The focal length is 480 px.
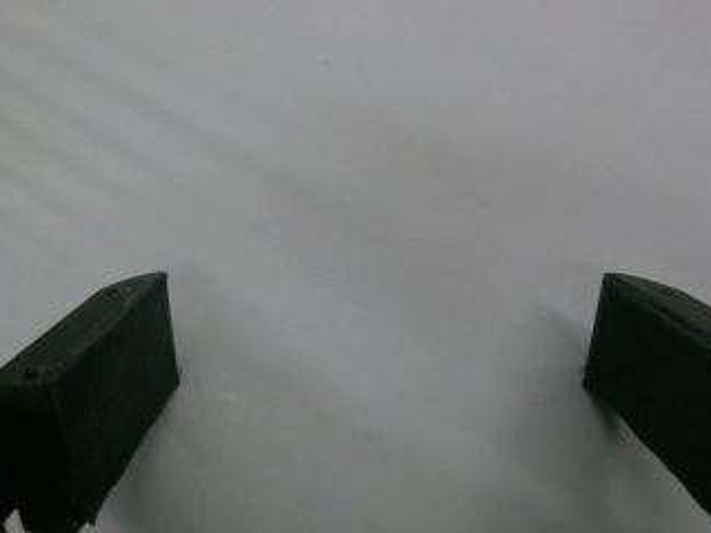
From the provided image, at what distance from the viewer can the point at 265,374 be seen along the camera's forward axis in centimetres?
10.2

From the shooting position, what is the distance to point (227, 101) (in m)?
0.137

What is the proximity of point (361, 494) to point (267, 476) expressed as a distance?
0.018m

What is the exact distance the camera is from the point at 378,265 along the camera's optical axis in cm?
11.4

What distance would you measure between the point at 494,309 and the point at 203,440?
0.223 feet

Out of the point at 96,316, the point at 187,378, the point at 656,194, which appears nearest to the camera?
the point at 96,316

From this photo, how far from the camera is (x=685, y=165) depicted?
128 mm

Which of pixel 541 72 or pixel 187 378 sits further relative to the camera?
pixel 541 72

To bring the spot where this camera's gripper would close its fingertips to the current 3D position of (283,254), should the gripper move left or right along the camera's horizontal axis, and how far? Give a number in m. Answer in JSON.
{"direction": "left", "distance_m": 0.023}

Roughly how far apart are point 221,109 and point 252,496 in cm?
10.0

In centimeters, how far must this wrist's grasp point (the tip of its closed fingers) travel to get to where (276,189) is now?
3.8

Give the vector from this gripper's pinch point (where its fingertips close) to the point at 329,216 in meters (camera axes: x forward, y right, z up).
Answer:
(0.007, -0.012, 0.019)

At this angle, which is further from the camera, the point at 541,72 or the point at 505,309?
the point at 541,72

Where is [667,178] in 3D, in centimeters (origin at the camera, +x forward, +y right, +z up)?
(12.6, 8.1, 2.3)

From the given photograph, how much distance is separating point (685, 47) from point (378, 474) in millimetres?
154

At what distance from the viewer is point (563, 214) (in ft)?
0.397

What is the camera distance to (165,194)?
4.81 inches

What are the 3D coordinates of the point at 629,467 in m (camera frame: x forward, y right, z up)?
(0.095, 0.053, -0.039)

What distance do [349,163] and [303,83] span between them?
0.107 feet

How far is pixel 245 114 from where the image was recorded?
135 millimetres

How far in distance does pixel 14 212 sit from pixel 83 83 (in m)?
0.046

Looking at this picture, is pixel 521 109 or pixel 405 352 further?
pixel 521 109

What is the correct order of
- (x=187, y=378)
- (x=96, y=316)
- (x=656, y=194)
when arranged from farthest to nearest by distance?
(x=656, y=194)
(x=187, y=378)
(x=96, y=316)

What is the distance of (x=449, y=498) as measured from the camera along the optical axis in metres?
0.092

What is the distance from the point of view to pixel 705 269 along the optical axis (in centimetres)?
11.4

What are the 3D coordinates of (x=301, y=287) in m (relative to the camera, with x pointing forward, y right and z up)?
(0.111, -0.013, -0.005)

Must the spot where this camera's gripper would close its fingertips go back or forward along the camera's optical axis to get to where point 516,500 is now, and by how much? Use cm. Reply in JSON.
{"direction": "back", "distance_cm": 2.1}
